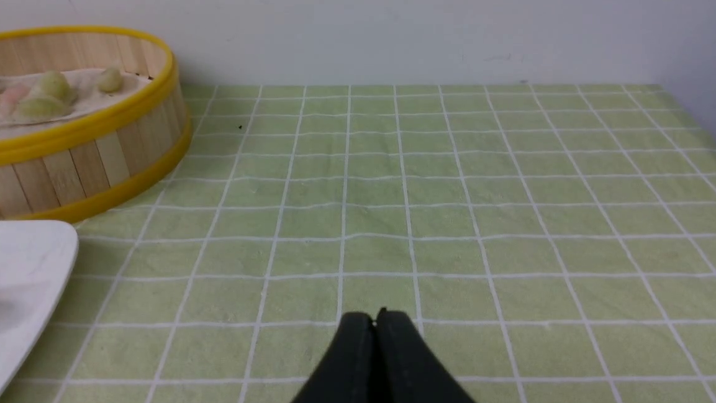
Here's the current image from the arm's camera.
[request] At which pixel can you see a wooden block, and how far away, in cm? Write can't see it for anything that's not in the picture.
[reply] can't see it
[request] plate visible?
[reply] yep
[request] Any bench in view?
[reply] nope
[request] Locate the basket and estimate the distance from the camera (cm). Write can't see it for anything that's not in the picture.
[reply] (x=71, y=161), 39.1 centimetres
